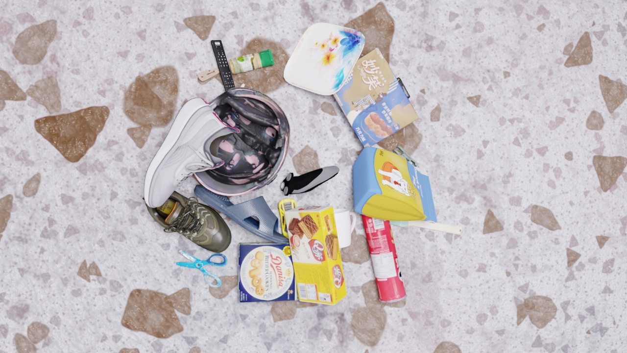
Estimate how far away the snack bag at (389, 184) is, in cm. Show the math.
Opposite edges: (352, 183), (429, 183)
Actual span parallel to the image plane ~ 19.4 cm
Span in pixels = 429 - 352 = 77 px
Focal length ~ 450 px
Distance from the camera = focal length * actual span / span in pixels = 450 * 19.4 / 77 = 113.4 cm
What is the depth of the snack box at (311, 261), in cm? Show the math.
Opposite edges: (308, 207), (323, 304)
Actual span parallel to the image plane ~ 23.9 cm
Span in pixels = sqrt((323 - 308)**2 + (304 - 207)**2) = 98 px
Distance from the camera = focal length * actual span / span in pixels = 450 * 23.9 / 98 = 109.7 cm
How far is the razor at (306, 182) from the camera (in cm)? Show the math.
Opposite edges: (280, 183), (337, 174)
Actual span parallel to the image plane ~ 14.6 cm
Span in pixels = sqrt((337 - 280)**2 + (183 - 174)**2) = 58 px
Distance from the camera = focal length * actual span / span in pixels = 450 * 14.6 / 58 = 113.3 cm
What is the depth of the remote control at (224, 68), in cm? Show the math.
Opposite edges: (215, 40), (230, 88)
Actual span parallel to the image plane ~ 12.9 cm
Span in pixels = sqrt((230 - 215)**2 + (88 - 40)**2) = 50 px
Distance from the camera = focal length * actual span / span in pixels = 450 * 12.9 / 50 = 116.1 cm
